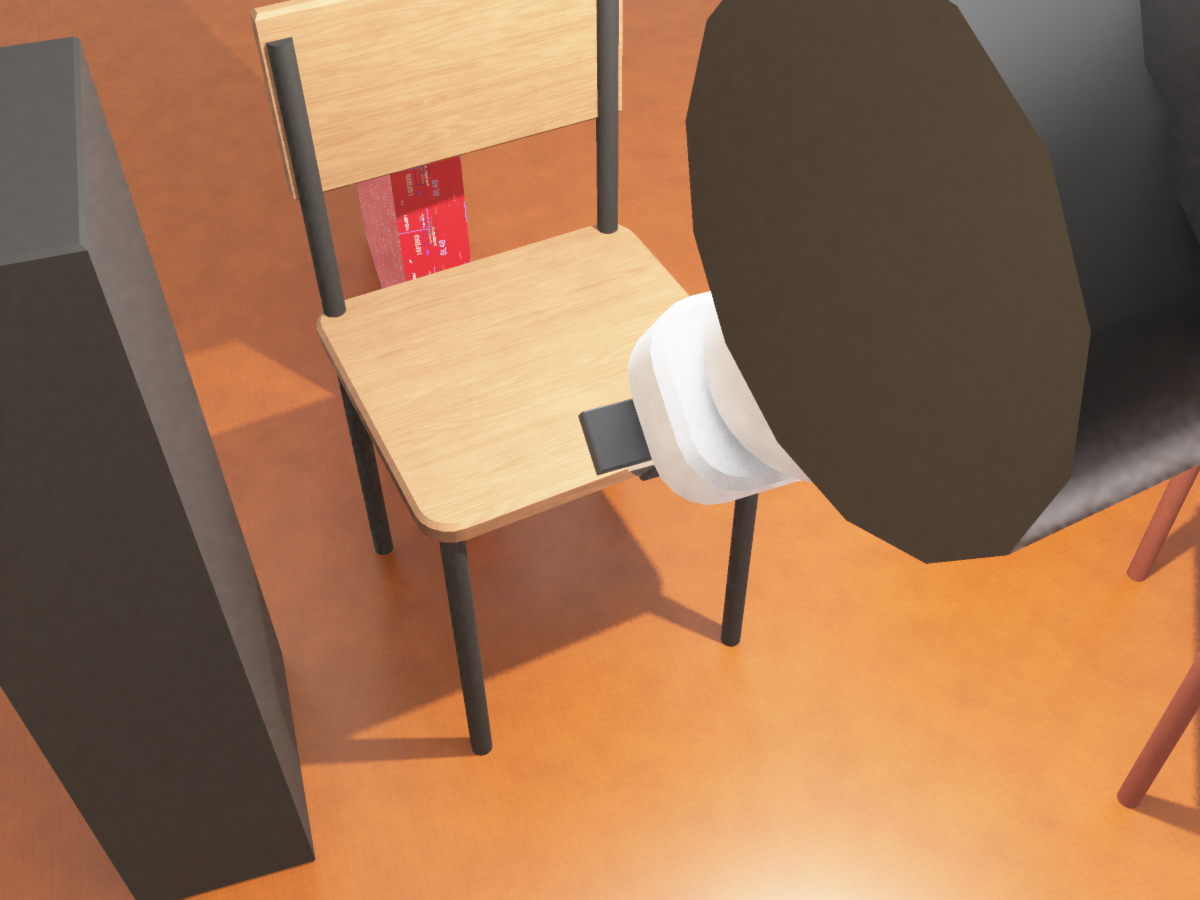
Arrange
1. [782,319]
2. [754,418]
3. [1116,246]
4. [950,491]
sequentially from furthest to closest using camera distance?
[754,418], [782,319], [950,491], [1116,246]

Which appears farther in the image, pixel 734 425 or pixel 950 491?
pixel 734 425

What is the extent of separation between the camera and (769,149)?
194 mm

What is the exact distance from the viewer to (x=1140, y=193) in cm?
14.6

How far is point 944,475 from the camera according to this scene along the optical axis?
7.17 inches

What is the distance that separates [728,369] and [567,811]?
4.461 feet

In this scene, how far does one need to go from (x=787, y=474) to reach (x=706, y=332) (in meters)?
0.040

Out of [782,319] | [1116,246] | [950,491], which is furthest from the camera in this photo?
[782,319]

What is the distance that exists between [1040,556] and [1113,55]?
5.933ft

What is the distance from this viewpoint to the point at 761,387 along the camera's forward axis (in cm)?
22.5

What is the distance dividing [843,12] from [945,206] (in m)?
0.030

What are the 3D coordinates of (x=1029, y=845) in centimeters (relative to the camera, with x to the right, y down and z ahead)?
(53.0, 48.8, 152.4)

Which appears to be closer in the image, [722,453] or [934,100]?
[934,100]

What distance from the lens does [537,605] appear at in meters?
1.787

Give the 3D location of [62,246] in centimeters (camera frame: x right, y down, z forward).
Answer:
(-37.1, -14.0, 85.3)

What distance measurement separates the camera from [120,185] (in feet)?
3.679

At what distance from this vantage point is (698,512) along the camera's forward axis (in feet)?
6.265

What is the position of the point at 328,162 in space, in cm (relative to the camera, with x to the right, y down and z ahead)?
(-30.7, -32.5, 139.6)

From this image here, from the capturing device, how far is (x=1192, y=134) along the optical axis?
145 millimetres

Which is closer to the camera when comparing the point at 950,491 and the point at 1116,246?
the point at 1116,246

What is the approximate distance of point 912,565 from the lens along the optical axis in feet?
6.015

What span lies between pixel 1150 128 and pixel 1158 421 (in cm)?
3.8

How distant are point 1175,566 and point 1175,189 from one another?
1865mm
